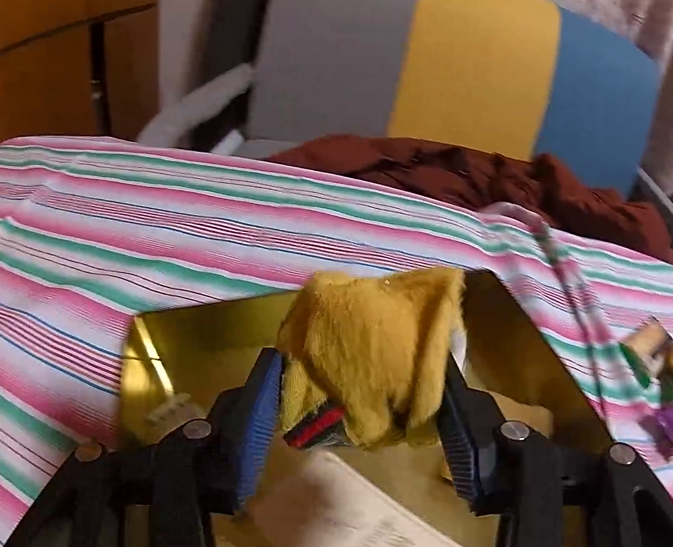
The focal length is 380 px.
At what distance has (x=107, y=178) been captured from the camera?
41.4 cm

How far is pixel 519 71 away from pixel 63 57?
1.17 metres

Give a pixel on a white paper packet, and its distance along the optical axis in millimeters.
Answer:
(381, 534), 139 millimeters

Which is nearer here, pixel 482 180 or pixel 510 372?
pixel 510 372

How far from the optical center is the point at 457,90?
81.3 centimetres

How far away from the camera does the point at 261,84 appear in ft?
2.92

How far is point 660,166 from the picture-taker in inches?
31.62

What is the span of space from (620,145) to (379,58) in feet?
2.34

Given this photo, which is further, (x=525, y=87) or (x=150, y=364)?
(x=525, y=87)

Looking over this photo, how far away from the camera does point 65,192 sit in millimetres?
384

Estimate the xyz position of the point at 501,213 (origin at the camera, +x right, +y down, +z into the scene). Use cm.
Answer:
(23.2, -8.3, 49.6)

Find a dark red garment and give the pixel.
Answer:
[487,176]

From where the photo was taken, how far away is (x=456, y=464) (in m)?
0.08

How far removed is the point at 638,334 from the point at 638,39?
1.09 meters

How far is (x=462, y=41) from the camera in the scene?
75.4 cm

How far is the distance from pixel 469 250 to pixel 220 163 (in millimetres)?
322

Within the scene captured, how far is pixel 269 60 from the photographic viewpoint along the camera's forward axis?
855 millimetres

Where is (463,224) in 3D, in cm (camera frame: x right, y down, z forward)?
(14.9, -5.7, 42.7)

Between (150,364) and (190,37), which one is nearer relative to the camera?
(150,364)

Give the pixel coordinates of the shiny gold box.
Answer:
[523,343]
